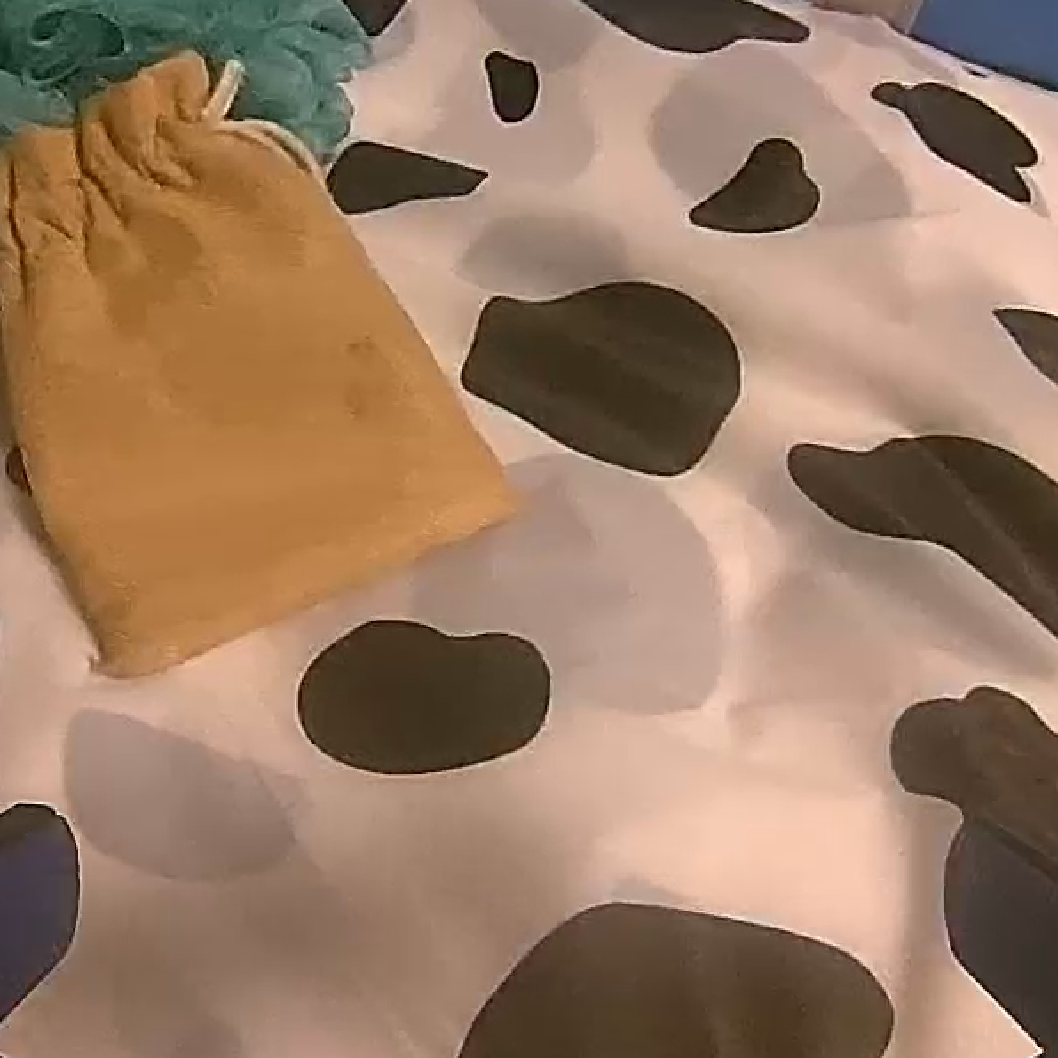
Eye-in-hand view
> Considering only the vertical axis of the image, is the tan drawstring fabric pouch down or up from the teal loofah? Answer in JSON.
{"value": "down"}
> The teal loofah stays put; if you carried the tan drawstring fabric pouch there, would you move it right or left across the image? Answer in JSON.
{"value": "left"}
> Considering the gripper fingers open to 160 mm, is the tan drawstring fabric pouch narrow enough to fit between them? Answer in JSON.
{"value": true}
